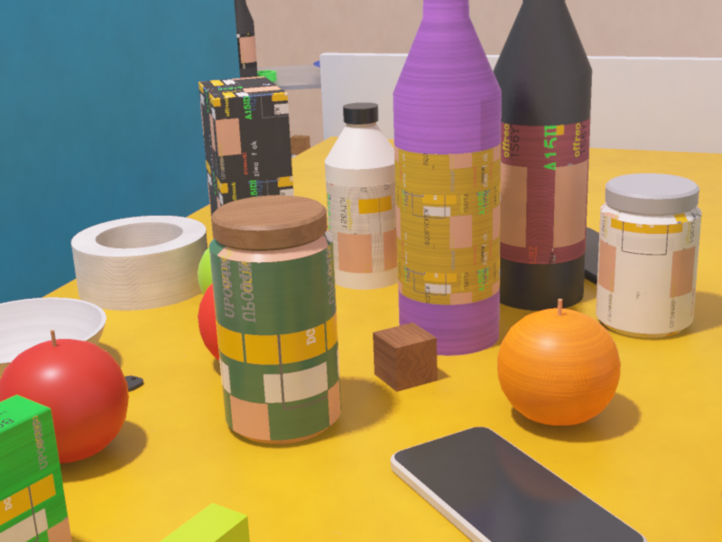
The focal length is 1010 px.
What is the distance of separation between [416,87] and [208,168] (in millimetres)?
309

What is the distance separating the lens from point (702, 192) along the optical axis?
111.0 cm

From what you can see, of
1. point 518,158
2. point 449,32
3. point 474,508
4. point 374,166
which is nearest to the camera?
point 474,508

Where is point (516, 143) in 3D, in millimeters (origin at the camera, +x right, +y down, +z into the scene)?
(119, -98, 769)

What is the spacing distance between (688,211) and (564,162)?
0.100 m

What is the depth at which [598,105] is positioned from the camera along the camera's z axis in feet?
4.296

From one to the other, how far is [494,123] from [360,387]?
20.3 centimetres

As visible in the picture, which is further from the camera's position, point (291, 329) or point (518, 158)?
point (518, 158)

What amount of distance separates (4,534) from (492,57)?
1.011 meters

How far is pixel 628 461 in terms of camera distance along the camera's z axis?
587 millimetres

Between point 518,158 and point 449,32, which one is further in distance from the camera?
point 518,158

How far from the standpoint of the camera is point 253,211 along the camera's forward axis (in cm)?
60.1

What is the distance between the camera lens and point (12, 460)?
18.80 inches

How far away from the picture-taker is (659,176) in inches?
29.91

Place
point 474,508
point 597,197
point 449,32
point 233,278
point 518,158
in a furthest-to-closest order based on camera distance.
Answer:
point 597,197 > point 518,158 > point 449,32 > point 233,278 > point 474,508

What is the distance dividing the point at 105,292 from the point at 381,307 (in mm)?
232

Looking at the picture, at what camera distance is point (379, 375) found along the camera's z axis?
0.702 m

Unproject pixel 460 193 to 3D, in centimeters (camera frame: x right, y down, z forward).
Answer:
(6.9, -5.3, 69.3)

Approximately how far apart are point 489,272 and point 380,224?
0.153m

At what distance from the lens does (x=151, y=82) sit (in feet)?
4.208

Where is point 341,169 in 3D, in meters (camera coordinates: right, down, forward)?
(-0.016, -0.085, 0.837)

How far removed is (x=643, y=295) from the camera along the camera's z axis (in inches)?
28.88
